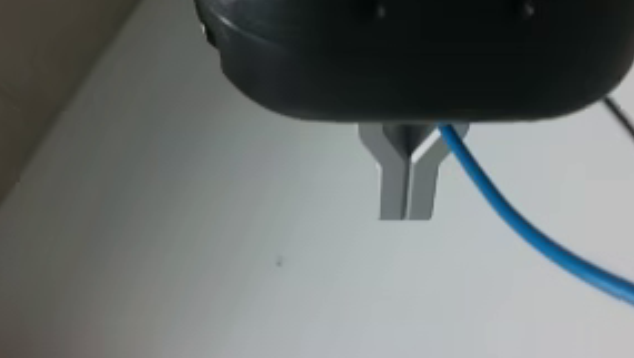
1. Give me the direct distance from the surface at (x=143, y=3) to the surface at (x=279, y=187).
Around 1.15 metres.
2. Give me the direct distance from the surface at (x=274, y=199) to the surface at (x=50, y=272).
Around 0.69 metres.
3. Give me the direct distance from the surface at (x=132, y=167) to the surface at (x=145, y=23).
Around 0.62 metres.
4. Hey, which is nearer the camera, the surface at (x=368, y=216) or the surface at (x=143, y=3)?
The surface at (x=368, y=216), I think.
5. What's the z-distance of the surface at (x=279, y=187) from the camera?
Close to 1.46 metres.
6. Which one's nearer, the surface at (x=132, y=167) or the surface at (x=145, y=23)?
Pretty sure it's the surface at (x=132, y=167).
